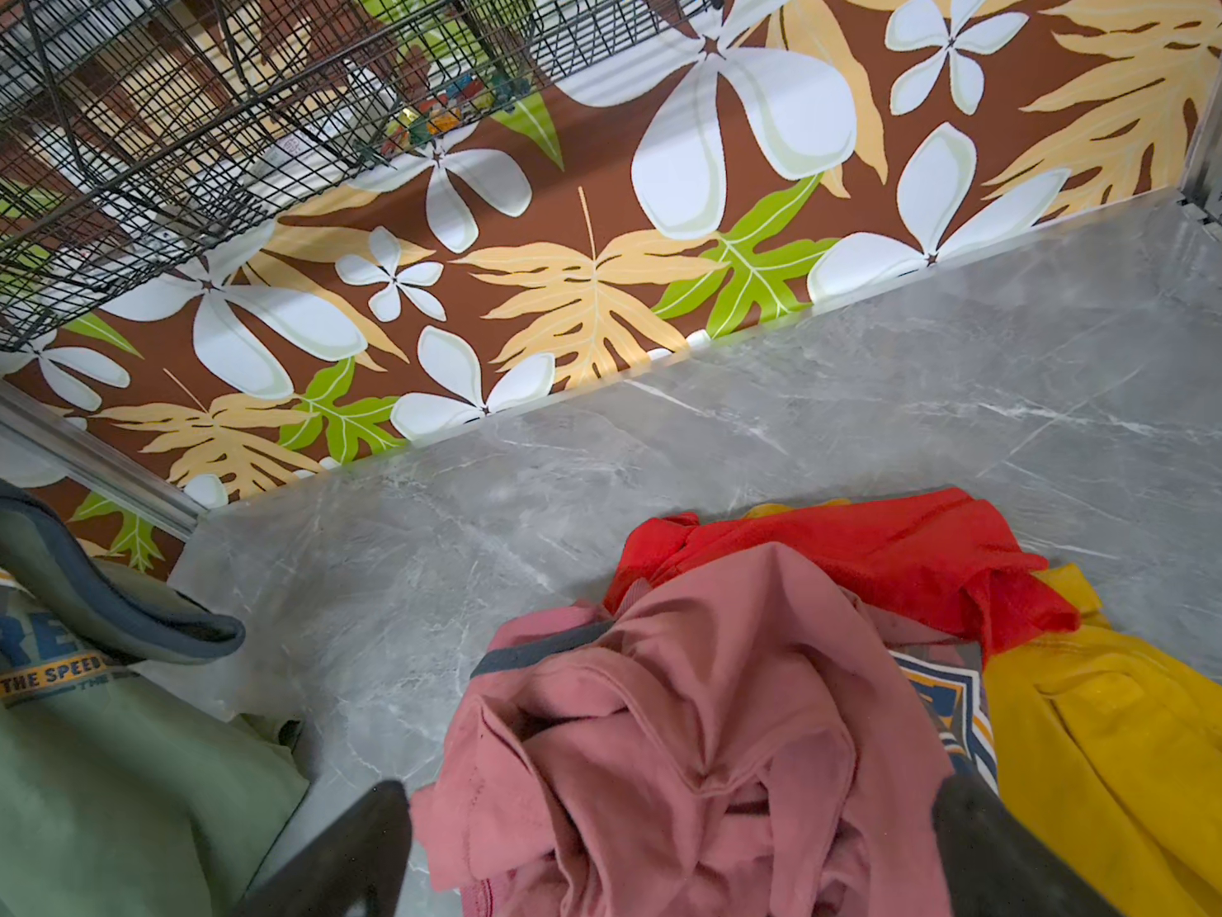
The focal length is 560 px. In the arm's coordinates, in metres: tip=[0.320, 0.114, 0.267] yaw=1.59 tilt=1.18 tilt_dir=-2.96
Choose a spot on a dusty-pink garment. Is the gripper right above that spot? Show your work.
Dusty-pink garment: pixel (698, 775)
Where the gripper would land: (804, 896)
Gap right in the image ≈ -0.028 m
Gap up in the image ≈ 0.034 m
Image right, in the arm's axes = (cos(yaw), sin(yaw)) = (cos(1.59), sin(1.59)) = (-0.019, 1.000)
Image up, in the arm's axes = (-sin(yaw), cos(yaw)) = (-1.000, -0.019)
Move = gap right × image right + gap up × image up = -0.028 × (-0.019, 1.000) + 0.034 × (-1.000, -0.019) = (-0.033, -0.029) m
Goal = tip + move = (0.320, 0.114) + (-0.033, -0.029) = (0.287, 0.085) m
Distance to move = √((-0.033)² + (-0.029)²) = 0.044 m
Lined up (within 0.02 m)? 0.044 ≥ 0.02, so no
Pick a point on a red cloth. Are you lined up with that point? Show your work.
Red cloth: pixel (929, 559)
Where the gripper would land: (804, 896)
Gap right in the image ≈ 0.080 m
Gap up in the image ≈ 0.134 m
Image right, in the arm's axes = (cos(yaw), sin(yaw)) = (cos(1.59), sin(1.59)) = (-0.019, 1.000)
Image up, in the arm's axes = (-sin(yaw), cos(yaw)) = (-1.000, -0.019)
Move = gap right × image right + gap up × image up = 0.080 × (-0.019, 1.000) + 0.134 × (-1.000, -0.019) = (-0.136, 0.077) m
Goal = tip + move = (0.320, 0.114) + (-0.136, 0.077) = (0.184, 0.191) m
Distance to move = √((-0.136)² + 0.077²) = 0.156 m
Lined up (within 0.02 m)? 0.156 ≥ 0.02, so no
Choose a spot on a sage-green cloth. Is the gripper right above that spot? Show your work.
Sage-green cloth: pixel (93, 810)
Where the gripper would land: (804, 896)
Gap right in the image ≈ -0.414 m
Gap up in the image ≈ 0.056 m
Image right, in the arm's axes = (cos(yaw), sin(yaw)) = (cos(1.59), sin(1.59)) = (-0.019, 1.000)
Image up, in the arm's axes = (-sin(yaw), cos(yaw)) = (-1.000, -0.019)
Move = gap right × image right + gap up × image up = -0.414 × (-0.019, 1.000) + 0.056 × (-1.000, -0.019) = (-0.048, -0.415) m
Goal = tip + move = (0.320, 0.114) + (-0.048, -0.415) = (0.272, -0.301) m
Distance to move = √((-0.048)² + (-0.415)²) = 0.418 m
Lined up (within 0.02 m)? 0.418 ≥ 0.02, so no
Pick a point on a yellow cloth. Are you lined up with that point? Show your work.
Yellow cloth: pixel (1193, 806)
Where the gripper would land: (804, 896)
Gap right in the image ≈ 0.154 m
Gap up in the image ≈ 0.030 m
Image right, in the arm's axes = (cos(yaw), sin(yaw)) = (cos(1.59), sin(1.59)) = (-0.019, 1.000)
Image up, in the arm's axes = (-sin(yaw), cos(yaw)) = (-1.000, -0.019)
Move = gap right × image right + gap up × image up = 0.154 × (-0.019, 1.000) + 0.030 × (-1.000, -0.019) = (-0.033, 0.153) m
Goal = tip + move = (0.320, 0.114) + (-0.033, 0.153) = (0.287, 0.267) m
Distance to move = √((-0.033)² + 0.153²) = 0.157 m
Lined up (within 0.02 m)? 0.157 ≥ 0.02, so no
